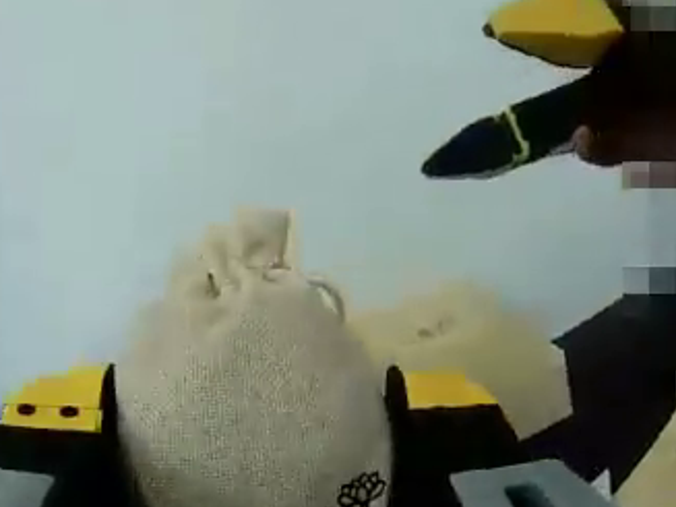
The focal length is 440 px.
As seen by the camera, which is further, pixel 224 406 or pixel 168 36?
pixel 168 36

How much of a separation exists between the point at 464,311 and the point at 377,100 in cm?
32.5

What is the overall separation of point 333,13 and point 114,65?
0.377 meters

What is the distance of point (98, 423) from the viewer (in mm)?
75

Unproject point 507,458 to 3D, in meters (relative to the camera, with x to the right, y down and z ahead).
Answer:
(0.035, 0.041, 0.076)

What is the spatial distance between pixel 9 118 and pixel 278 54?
493 mm

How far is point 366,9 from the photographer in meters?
0.638

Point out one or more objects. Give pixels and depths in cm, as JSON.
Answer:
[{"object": "small burlap drawstring pouch", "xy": [251, 452], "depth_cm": 7.8}, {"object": "white wall", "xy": [110, 69], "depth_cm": 60.1}, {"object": "pale yellow drawer organizer", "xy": [472, 334], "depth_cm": 49.1}]

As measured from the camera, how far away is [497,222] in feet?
2.022

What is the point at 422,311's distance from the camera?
56.2 cm

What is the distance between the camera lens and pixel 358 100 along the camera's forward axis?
24.40 inches

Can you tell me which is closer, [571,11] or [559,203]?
[571,11]

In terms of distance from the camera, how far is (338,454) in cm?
8.1

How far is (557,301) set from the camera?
2.018 feet

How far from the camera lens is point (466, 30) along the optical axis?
0.645 meters

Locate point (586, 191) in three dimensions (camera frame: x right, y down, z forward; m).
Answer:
(0.412, -0.078, 0.633)

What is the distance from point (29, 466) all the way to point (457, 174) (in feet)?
0.670
